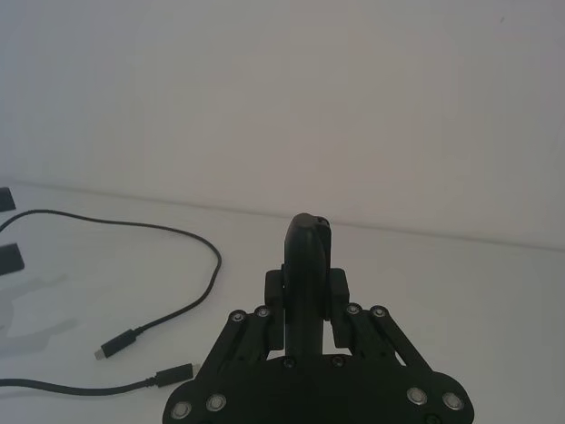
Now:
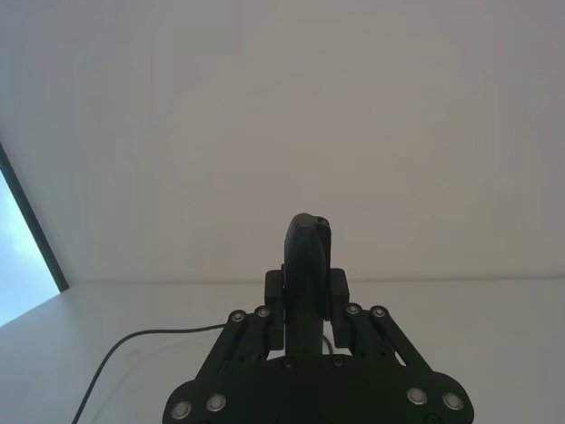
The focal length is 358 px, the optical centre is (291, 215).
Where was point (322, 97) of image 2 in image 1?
[264, 20]
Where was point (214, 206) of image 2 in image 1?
[133, 112]
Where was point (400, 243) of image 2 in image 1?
[309, 183]
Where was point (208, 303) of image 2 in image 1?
[111, 210]
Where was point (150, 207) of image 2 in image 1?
[58, 99]
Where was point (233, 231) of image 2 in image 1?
[150, 143]
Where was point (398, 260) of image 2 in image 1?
[305, 198]
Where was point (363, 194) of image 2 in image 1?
[285, 129]
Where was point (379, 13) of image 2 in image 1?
out of view
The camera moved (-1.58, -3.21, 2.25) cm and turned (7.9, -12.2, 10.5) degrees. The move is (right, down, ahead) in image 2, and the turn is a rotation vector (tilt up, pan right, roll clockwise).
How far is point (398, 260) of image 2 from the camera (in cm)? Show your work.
Match in image 1: (305, 198)
Lens distortion: small
Corrected for the turn = (305, 198) rotated by (-7.9, 12.2, -10.5) degrees = (384, 238)
Disparity in y = 238 − 260 = -22 px
Pixels from centre = 238 − 215 = 23 px
Depth = (focal length × move down − pixels from centre × move ahead) / disparity = (358 × (-3.21) − 23 × 2.25) / (-22) = (-1149.18 − 51.75) / (-22) = -1200.93 / (-22) = 54.6 cm
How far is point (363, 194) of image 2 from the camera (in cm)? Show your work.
Match in image 1: (285, 129)
Lens distortion: small
Corrected for the turn = (285, 129) rotated by (-7.9, 12.2, -10.5) degrees = (350, 174)
Disparity in y = 174 − 194 = -20 px
Pixels from centre = 174 − 215 = -41 px
Depth = (focal length × move down − pixels from centre × move ahead) / disparity = (358 × (-3.21) − (-41) × 2.25) / (-20) = (-1149.18 − (-92.25)) / (-20) = -1056.93 / (-20) = 52.8 cm
